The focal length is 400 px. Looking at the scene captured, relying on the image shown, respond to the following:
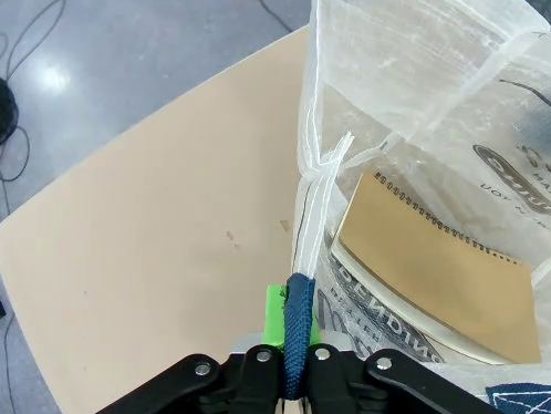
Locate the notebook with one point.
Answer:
(434, 273)

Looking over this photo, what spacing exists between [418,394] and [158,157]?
394 mm

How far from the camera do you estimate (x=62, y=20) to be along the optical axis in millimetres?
1545

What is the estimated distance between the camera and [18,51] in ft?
5.15

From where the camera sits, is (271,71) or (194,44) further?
(194,44)

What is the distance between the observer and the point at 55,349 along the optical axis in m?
0.43

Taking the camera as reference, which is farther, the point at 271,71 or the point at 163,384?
the point at 271,71

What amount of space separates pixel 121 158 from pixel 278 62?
8.21 inches

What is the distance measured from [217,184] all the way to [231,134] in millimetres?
55

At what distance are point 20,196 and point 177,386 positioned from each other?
1.73 m

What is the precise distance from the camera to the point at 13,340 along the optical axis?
1.44 m

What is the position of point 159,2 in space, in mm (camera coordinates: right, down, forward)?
(-488, -833, 1467)

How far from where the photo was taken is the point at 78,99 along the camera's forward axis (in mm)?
1468

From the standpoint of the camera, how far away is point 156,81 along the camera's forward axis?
1.42 meters

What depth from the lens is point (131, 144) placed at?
17.26 inches

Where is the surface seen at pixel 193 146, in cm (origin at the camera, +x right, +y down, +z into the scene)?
(-9.0, -6.5, 42.7)

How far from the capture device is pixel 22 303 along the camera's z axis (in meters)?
0.44

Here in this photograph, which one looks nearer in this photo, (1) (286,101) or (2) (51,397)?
(1) (286,101)
